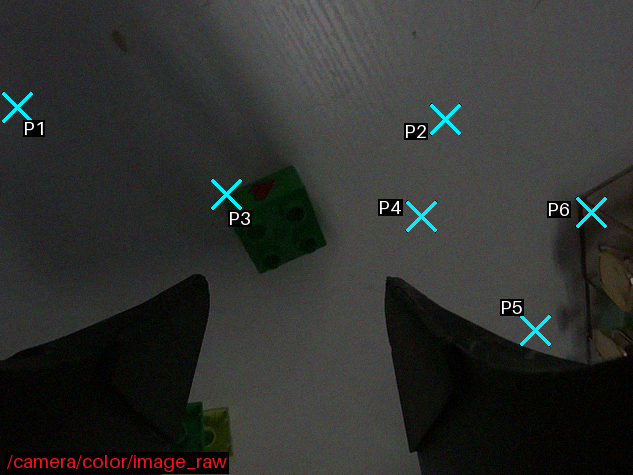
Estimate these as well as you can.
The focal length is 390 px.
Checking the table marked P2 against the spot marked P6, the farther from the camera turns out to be the spot marked P6.
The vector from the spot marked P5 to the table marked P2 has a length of 20.3 cm.
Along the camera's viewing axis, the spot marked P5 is 28.9 cm out.
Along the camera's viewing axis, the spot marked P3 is 15.9 cm out.
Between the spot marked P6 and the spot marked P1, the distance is 26.8 cm.
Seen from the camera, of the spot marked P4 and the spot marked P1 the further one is the spot marked P4.
